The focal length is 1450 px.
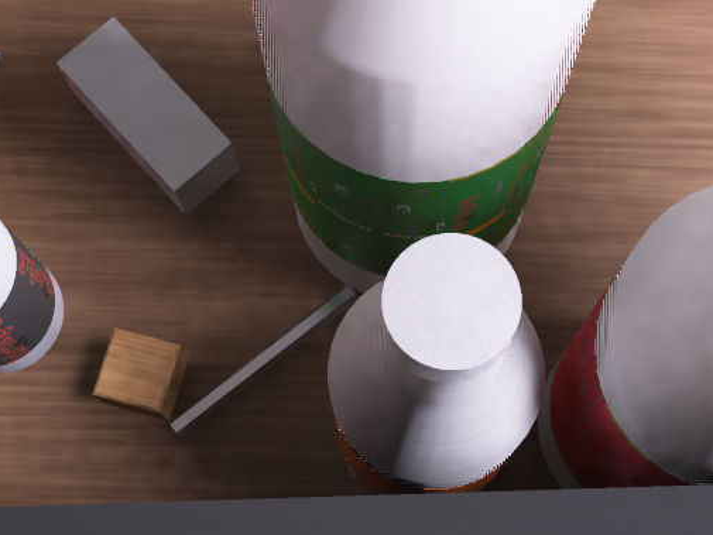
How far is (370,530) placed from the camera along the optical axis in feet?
1.016

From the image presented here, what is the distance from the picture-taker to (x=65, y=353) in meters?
0.544

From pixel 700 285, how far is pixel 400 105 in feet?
0.263

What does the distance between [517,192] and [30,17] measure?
229mm

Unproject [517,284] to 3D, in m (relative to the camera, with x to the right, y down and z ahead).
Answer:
(0.034, 0.004, 0.310)

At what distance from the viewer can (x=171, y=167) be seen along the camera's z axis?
52.6cm

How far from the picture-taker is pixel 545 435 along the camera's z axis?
1.685 feet

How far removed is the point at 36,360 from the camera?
543 mm

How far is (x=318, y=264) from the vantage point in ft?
1.805

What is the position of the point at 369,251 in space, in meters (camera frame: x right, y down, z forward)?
(0.004, -0.005, 0.481)

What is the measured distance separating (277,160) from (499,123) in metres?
0.210

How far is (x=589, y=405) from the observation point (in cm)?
41.0

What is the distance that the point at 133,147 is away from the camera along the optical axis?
1.739 ft

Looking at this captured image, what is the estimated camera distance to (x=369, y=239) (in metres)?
0.464

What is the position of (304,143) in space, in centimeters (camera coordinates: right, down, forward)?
(-1.5, -3.5, 40.6)
